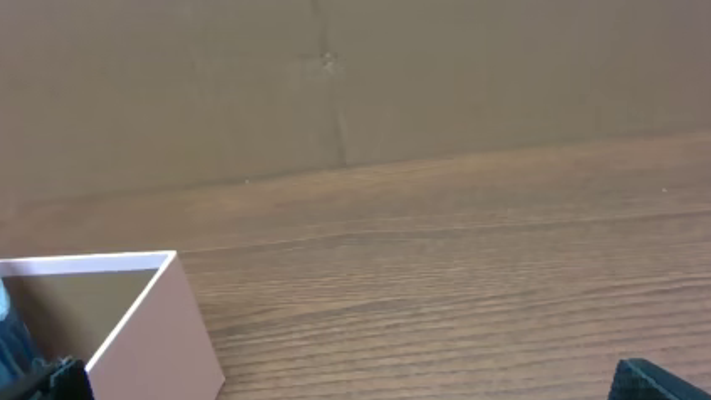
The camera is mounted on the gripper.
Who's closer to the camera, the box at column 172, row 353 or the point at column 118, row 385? The point at column 118, row 385
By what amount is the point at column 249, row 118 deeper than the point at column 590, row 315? About 26.2 cm
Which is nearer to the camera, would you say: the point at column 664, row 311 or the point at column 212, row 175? The point at column 664, row 311
